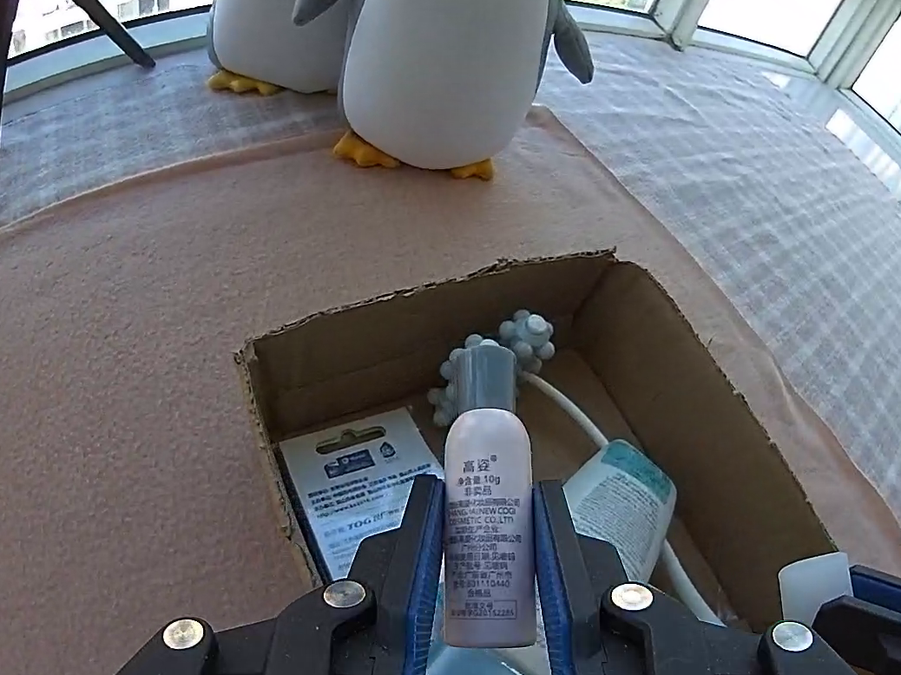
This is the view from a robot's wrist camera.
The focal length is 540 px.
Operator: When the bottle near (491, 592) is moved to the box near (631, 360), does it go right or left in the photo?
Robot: right
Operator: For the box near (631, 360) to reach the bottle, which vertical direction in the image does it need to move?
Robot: down
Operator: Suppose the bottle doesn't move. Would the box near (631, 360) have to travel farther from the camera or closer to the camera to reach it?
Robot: closer
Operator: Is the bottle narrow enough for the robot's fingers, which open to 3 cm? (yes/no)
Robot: yes
